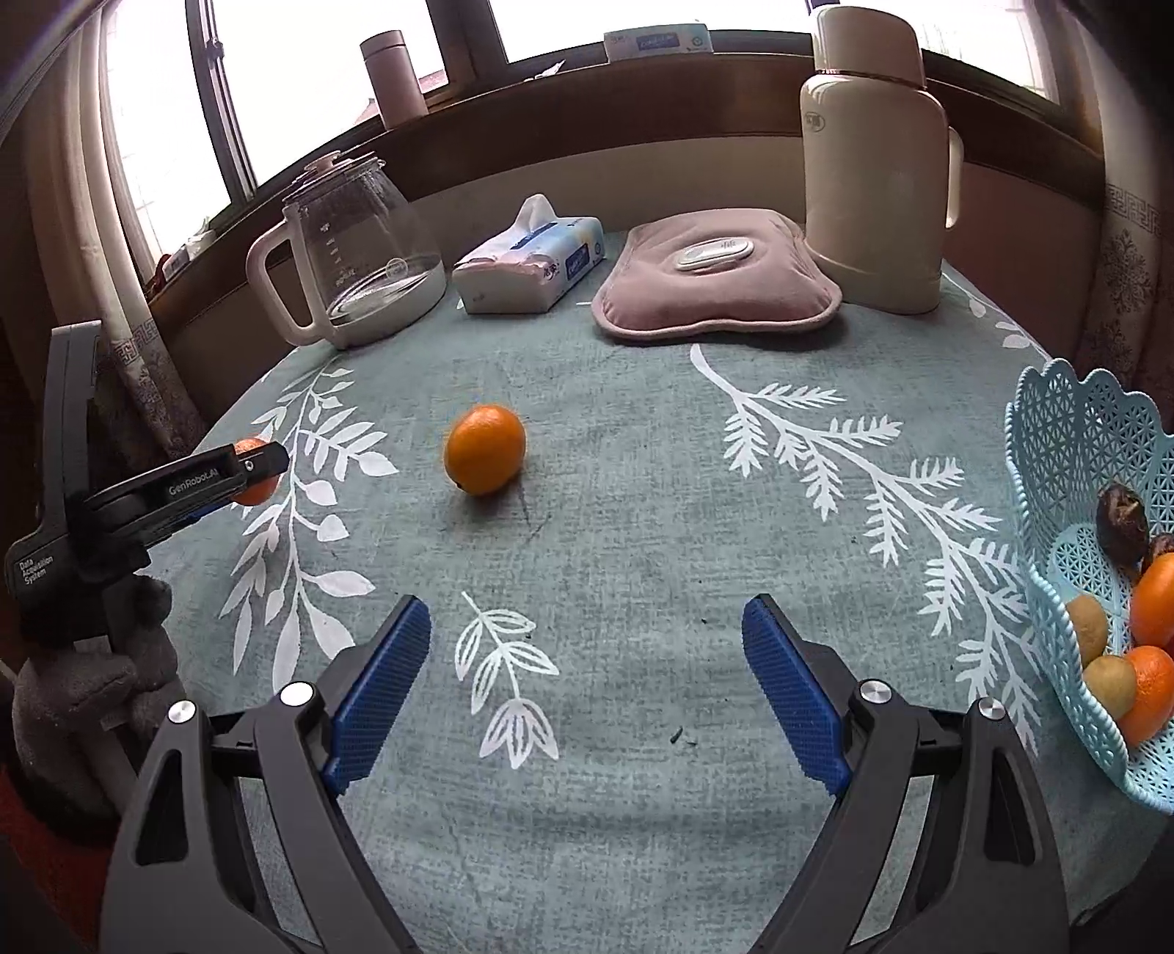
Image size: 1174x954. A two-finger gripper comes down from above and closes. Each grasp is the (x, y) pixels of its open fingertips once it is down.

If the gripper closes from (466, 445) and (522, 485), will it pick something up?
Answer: Yes

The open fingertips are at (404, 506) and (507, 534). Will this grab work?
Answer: No

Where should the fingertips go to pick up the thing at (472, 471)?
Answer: [[437, 498], [546, 432]]

